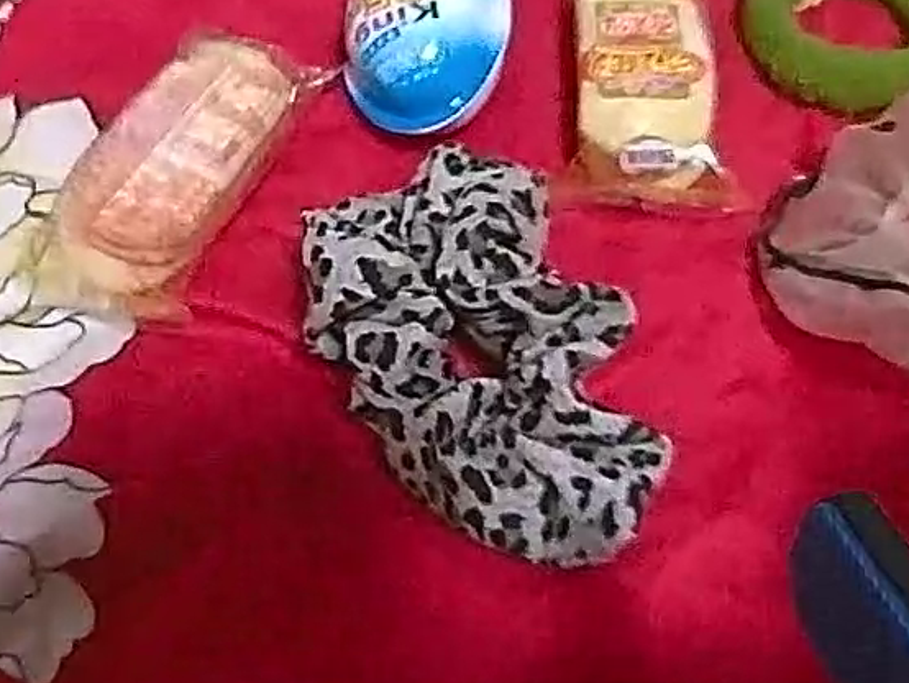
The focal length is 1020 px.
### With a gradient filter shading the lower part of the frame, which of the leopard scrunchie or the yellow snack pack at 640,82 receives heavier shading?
the leopard scrunchie

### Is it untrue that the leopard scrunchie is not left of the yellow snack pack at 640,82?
yes

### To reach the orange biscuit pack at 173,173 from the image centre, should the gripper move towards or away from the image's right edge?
away from

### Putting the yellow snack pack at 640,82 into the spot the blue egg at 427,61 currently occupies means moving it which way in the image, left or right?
left

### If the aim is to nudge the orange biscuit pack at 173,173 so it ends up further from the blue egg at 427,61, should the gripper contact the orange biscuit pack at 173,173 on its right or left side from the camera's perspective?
right

